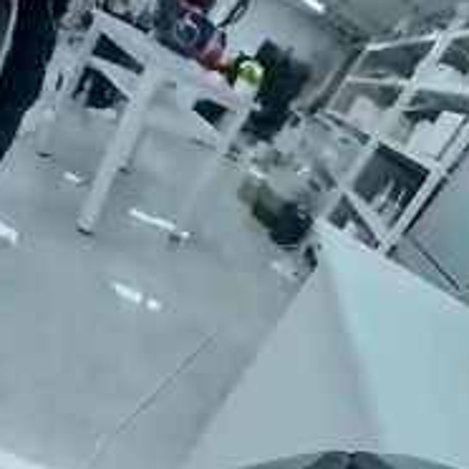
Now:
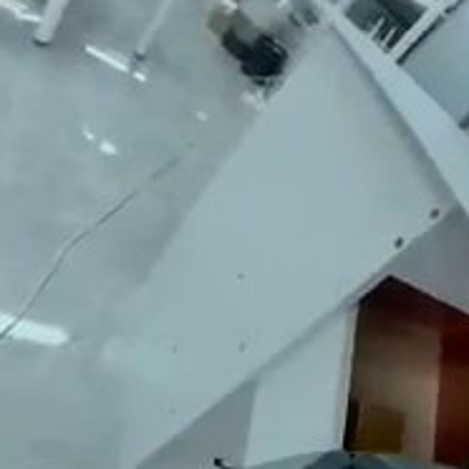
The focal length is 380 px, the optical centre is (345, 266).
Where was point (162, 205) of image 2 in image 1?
[197, 389]
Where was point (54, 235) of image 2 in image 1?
[94, 426]
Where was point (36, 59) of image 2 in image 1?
[80, 246]
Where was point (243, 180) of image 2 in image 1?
[260, 401]
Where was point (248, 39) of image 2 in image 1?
[274, 207]
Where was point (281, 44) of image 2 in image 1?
[305, 210]
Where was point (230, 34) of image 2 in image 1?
[258, 204]
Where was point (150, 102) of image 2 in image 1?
[185, 283]
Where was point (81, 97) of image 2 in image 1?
[121, 283]
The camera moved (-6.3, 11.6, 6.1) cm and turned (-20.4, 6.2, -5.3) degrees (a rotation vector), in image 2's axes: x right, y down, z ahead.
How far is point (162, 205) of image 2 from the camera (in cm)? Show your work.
In image 1: (197, 389)
Lens distortion: too large to triangulate
Estimated depth: about 107.5 cm
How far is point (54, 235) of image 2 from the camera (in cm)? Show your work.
In image 1: (94, 426)
Lens distortion: too large to triangulate
Estimated depth: about 76.2 cm
